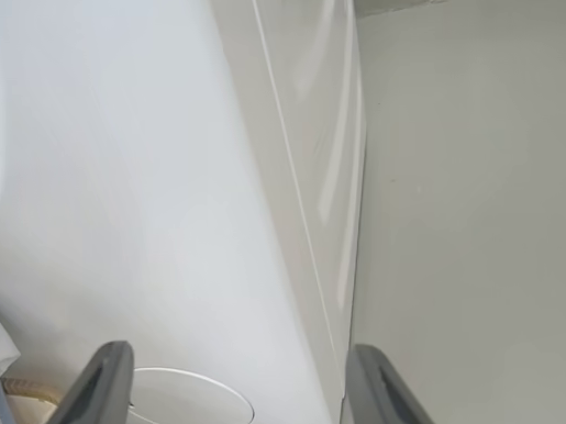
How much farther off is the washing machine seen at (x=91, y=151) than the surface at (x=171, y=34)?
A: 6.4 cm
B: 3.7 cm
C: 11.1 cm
B
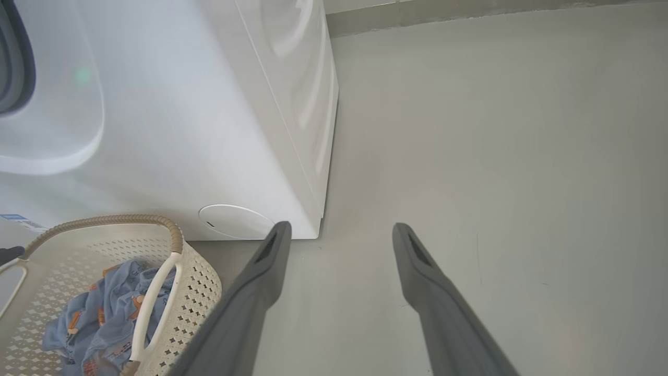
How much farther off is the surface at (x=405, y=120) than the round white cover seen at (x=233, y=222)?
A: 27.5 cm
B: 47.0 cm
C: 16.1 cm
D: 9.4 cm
C
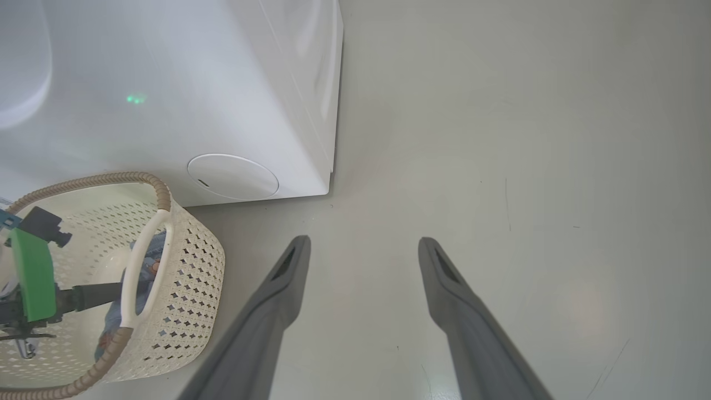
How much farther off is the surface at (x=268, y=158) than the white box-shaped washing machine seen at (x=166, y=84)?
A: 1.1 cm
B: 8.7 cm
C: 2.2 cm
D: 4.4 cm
B
